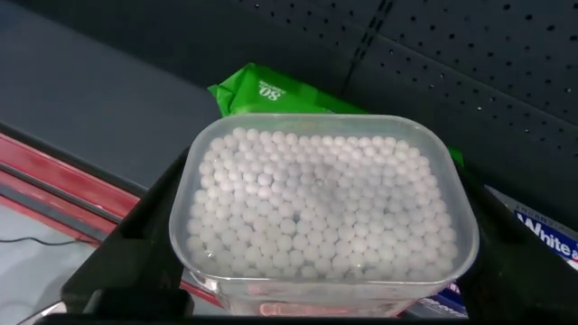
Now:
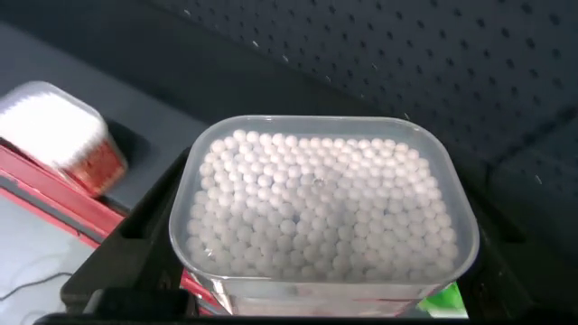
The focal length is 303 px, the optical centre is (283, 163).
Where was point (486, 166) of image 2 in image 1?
[354, 64]
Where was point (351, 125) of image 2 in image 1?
moved
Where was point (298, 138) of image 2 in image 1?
moved
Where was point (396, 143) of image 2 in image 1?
moved
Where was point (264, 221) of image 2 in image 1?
moved
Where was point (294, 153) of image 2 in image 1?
moved
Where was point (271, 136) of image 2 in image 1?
moved
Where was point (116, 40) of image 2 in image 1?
out of view
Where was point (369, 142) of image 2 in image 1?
moved
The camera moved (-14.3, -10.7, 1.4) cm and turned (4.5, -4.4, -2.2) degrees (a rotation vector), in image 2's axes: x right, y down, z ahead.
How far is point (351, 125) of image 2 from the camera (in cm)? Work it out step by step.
Same point in image 1: it moved, so can't triangulate
Depth by eye ≈ 10.1 cm
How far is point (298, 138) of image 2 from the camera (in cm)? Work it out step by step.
Same point in image 1: it moved, so can't triangulate
Depth by eye ≈ 10.0 cm
